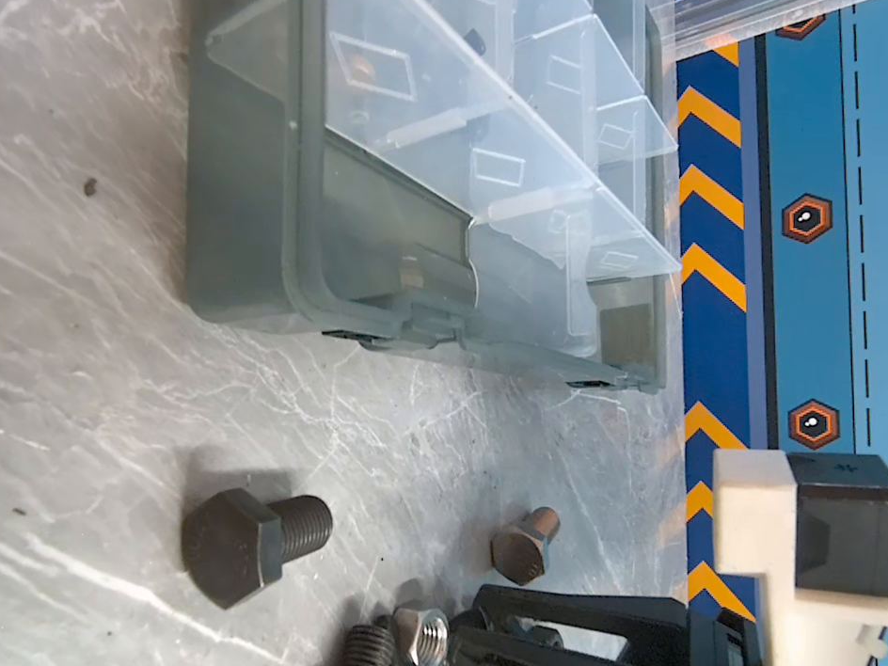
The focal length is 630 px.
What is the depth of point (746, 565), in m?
0.18
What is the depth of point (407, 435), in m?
0.24
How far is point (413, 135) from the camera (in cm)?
20.3
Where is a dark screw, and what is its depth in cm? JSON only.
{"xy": [240, 537], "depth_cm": 14.9}
